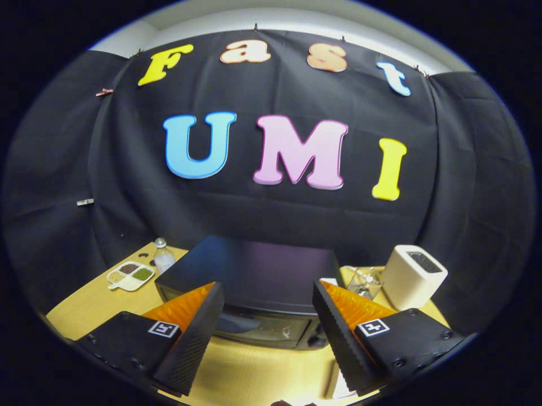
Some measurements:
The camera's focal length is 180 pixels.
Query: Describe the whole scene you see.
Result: A light wooden table holds a black boxy appliance in the middle, with a divided dish and a small clear bottle to the left and a white boxy item to the right. Behind it hangs a dark cloth with large colorful letters reading 'Fast UMI'. Two gripper fingers with orange inner parts and black-and-white square markers reach in from the bottom of the view.
Query: i need the depth for the spot at (388, 140)
Result: About 66.3 centimetres.
Query: Order the white boxy appliance seen at (413, 276) and the spot at (348, 89) by distance to the camera: which is closest?
Result: The white boxy appliance seen at (413, 276).
Query: Say how far the black toaster oven seen at (250, 273) is from the white divided dish seen at (130, 276).
Result: About 46.3 centimetres.
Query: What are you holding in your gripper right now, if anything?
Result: Nothing; the gripper is empty.
Query: Say the depth of the white divided dish seen at (130, 276).
Result: About 43.1 centimetres.
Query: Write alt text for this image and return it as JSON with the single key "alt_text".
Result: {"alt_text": "Fisheye view of an open gripper over a wooden table with a black boxy appliance, in front of a dark curtain with colorful letters spelling Fast UMI."}
